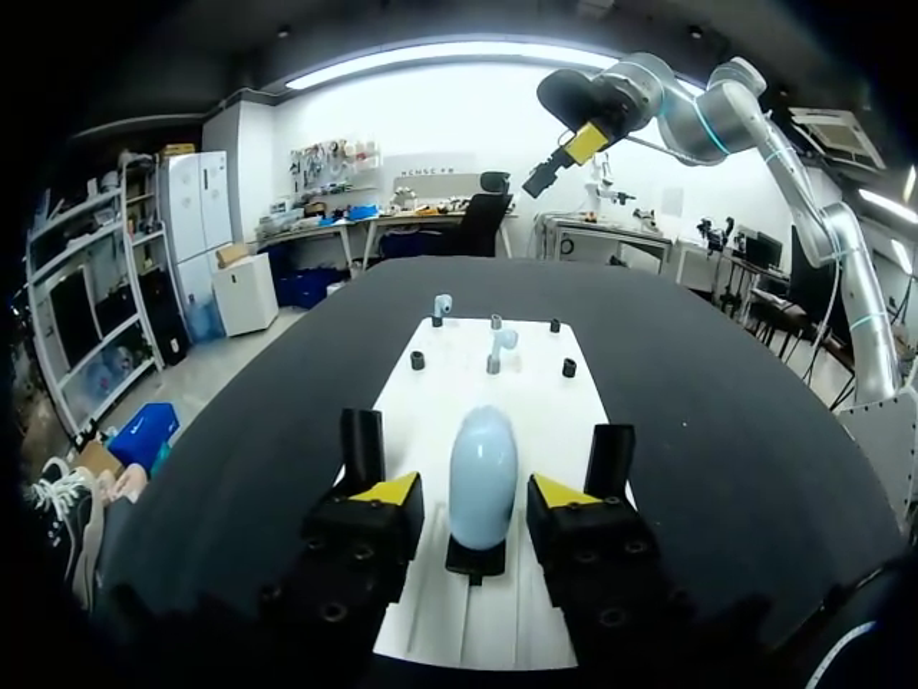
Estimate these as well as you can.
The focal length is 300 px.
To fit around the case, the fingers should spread 2 centimeters.
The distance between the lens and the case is 9 centimeters.
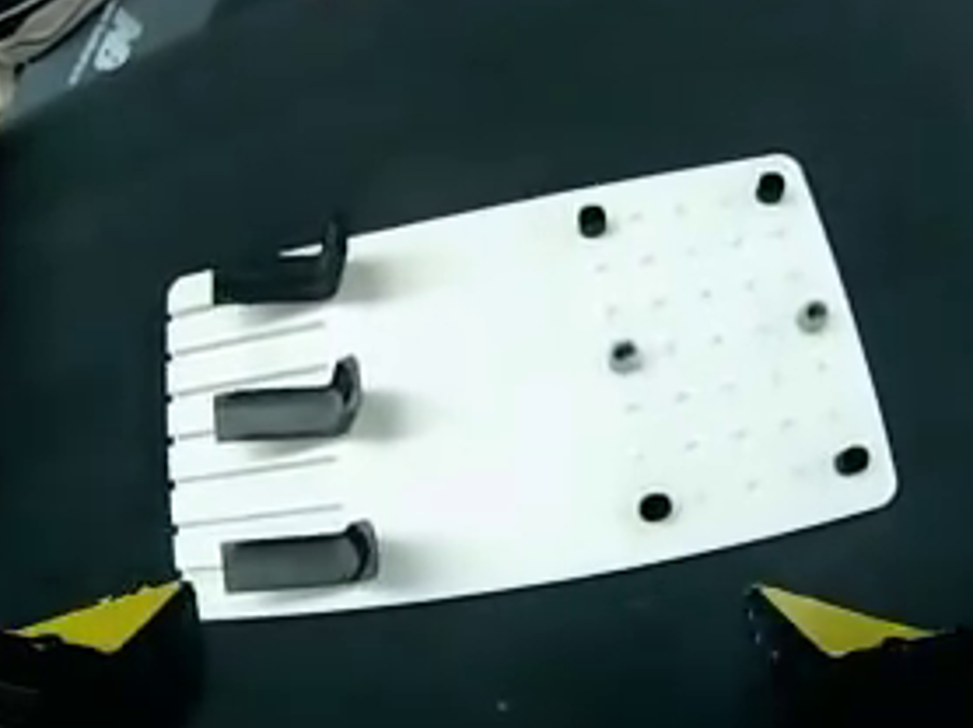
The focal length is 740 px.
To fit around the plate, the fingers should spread 16 centimeters.
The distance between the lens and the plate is 29 centimeters.
